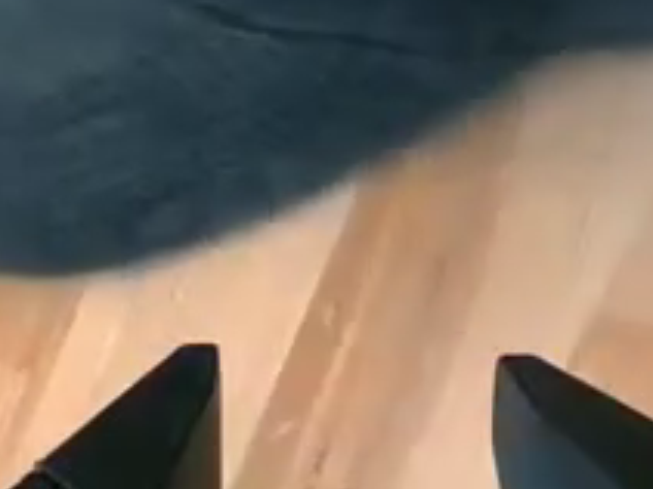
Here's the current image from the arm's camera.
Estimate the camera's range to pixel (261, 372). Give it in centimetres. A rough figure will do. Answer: 20 centimeters.
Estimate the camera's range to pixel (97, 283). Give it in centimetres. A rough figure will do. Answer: 21 centimeters.
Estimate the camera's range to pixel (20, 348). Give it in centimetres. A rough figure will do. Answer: 21 centimeters.
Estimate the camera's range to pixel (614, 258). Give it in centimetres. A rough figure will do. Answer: 19 centimeters.
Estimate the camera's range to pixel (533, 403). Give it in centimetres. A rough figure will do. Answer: 9 centimeters.
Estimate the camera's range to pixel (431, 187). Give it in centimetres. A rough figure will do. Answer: 19 centimeters.
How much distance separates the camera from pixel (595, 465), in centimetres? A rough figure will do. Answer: 8 centimeters.
